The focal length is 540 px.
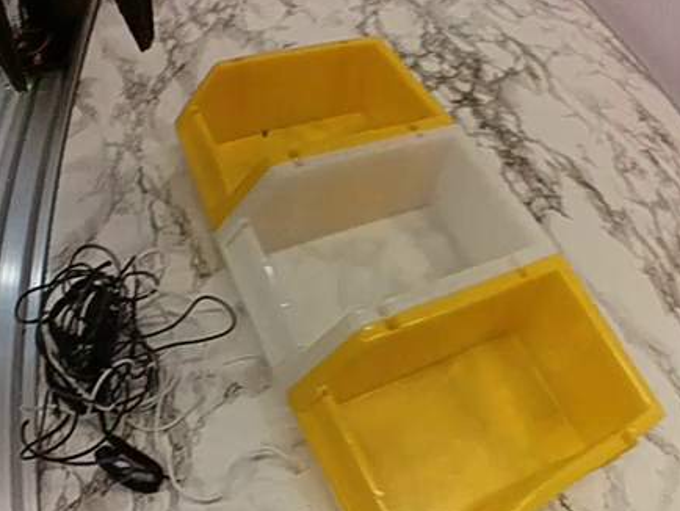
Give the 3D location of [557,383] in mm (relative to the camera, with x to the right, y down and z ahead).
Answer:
(145, 84, 335)

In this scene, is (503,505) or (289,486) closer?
(503,505)

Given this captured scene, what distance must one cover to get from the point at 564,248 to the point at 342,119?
0.732 ft

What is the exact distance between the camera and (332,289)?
0.371 m

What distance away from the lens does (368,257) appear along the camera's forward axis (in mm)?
389

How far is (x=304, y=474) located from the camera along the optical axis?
297 mm

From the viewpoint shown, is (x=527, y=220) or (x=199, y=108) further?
(x=199, y=108)

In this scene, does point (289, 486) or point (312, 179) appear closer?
point (289, 486)

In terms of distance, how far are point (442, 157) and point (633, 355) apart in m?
0.211

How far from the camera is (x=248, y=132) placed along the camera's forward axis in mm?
444

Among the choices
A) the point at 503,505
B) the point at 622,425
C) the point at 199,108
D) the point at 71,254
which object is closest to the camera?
the point at 503,505

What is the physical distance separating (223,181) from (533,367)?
248 millimetres

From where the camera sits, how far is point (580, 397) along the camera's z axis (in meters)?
0.316

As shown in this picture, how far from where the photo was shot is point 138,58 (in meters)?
0.510

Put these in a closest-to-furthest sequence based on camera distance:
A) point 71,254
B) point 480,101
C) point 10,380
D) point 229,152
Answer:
point 10,380, point 71,254, point 229,152, point 480,101

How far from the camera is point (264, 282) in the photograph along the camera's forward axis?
0.322 metres

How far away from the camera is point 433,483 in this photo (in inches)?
11.74

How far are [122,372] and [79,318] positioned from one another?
1.53 inches

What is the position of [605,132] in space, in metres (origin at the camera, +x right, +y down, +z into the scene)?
(0.288, -0.137, 0.532)

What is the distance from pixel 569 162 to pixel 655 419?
0.988 feet

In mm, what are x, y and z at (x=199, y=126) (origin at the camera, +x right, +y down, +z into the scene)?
(-105, -97, 389)

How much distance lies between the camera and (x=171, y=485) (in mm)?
283

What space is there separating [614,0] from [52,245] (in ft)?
2.675
